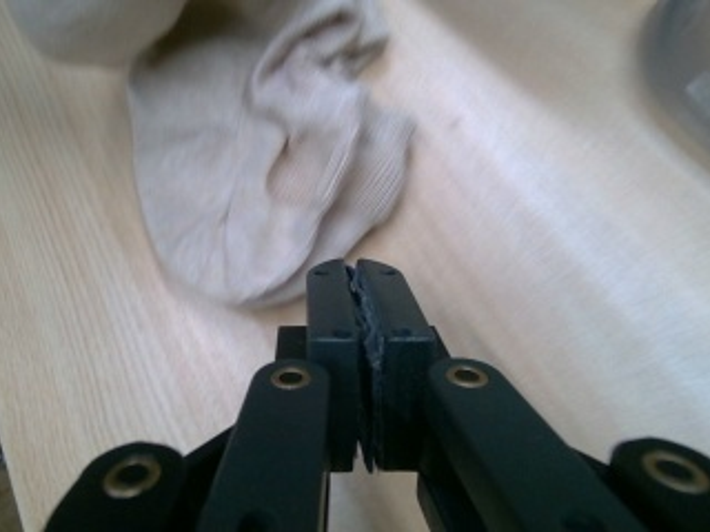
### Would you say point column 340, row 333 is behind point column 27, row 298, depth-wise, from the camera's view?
No.

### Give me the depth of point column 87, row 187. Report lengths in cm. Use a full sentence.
From the lens, point column 87, row 187 is about 15.3 cm away.

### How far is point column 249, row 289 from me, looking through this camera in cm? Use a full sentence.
Point column 249, row 289 sits 13.3 cm from the camera.

